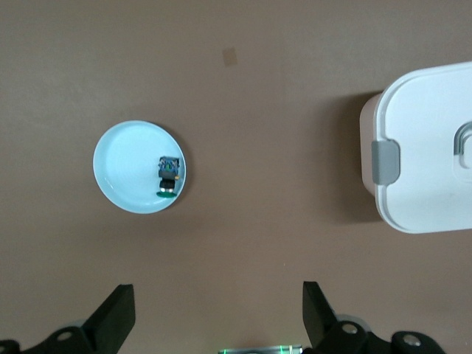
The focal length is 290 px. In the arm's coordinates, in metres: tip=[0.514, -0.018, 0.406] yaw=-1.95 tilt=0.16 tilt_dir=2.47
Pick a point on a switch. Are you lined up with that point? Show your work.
Switch: pixel (167, 178)
Going straight down, the gripper lands at: (242, 160)
Error right in the picture ≈ -0.143 m
Error up in the picture ≈ -0.026 m
Picture right, in the arm's axes = (cos(yaw), sin(yaw)) = (cos(-1.95), sin(-1.95)) = (-0.370, -0.929)
Picture up, in the arm's axes = (-sin(yaw), cos(yaw)) = (0.929, -0.370)
Move = error right * picture right + error up * picture up = -0.143 * (-0.370, -0.929) + (-0.026) * (0.929, -0.370) = (0.029, 0.142) m
Goal = tip + move = (0.514, -0.018) + (0.029, 0.142) = (0.543, 0.124) m
Length of the move = sqrt(0.029^2 + 0.142^2) = 0.145 m
Lined up (within 0.02 m)? 0.145 >= 0.02, so no
